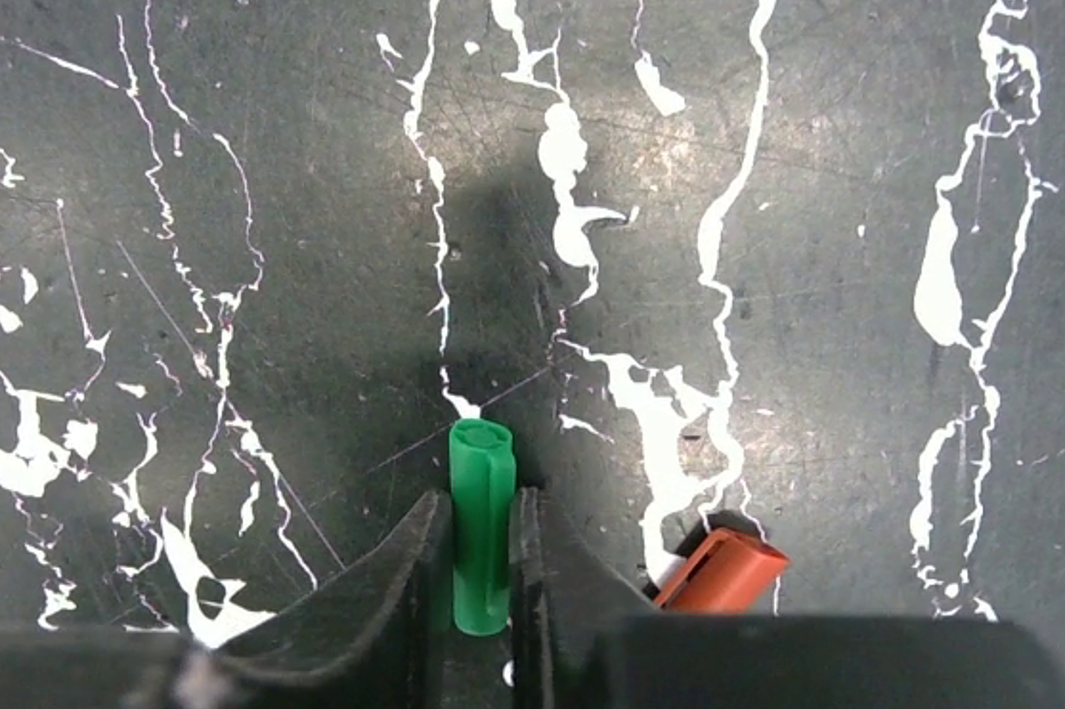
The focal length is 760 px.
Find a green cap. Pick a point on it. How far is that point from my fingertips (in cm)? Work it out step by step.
Where the fingertips would meet: pixel (484, 502), depth ≈ 14.9 cm
Green cap: pixel (478, 444), depth ≈ 13.7 cm
Forward = object depth - fingertip depth = 13.7 - 14.9 = -1.2 cm
Right of the fingertips ≈ 0.0 cm
Down from the fingertips ≈ -1.2 cm
Distance = sqrt(forward^2 + right^2 + down^2) = sqrt((-1.2)^2 + 0.0^2 + (-1.2)^2) = 1.7 cm
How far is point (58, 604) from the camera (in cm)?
15.9
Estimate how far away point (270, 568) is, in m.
0.156
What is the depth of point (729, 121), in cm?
13.3
